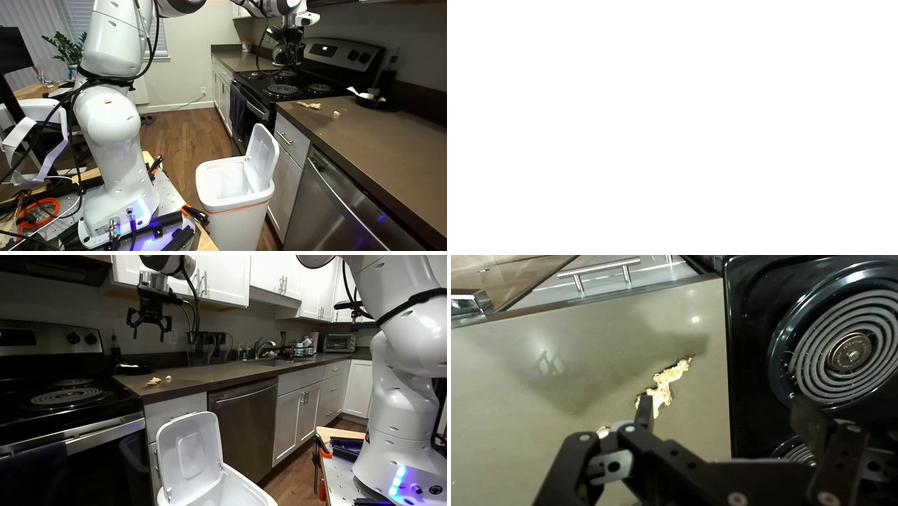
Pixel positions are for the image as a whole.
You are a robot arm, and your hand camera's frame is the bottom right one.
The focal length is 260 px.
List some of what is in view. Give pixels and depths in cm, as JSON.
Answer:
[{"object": "black stove", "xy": [748, 422], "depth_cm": 44.3}]

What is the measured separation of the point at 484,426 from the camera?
1.227ft

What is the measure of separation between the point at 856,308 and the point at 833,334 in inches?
1.67

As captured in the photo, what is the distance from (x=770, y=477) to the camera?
0.089 meters

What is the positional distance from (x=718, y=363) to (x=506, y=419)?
31.8cm

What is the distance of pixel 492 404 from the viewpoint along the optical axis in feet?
1.165

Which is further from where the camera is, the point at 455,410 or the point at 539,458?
the point at 539,458

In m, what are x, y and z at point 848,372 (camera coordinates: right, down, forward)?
(0.277, -0.015, 0.412)

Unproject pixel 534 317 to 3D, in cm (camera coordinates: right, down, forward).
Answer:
(-16.6, -7.5, 30.1)

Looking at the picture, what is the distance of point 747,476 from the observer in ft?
0.292

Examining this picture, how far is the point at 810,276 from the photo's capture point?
1.047 ft

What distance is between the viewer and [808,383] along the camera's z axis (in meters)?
0.411

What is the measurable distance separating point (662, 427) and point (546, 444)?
0.185 meters

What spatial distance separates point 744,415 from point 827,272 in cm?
23.6

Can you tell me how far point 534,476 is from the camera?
1.460ft

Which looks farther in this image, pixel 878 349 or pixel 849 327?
pixel 878 349

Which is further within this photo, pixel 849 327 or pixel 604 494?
pixel 604 494

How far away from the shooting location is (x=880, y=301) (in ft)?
1.133
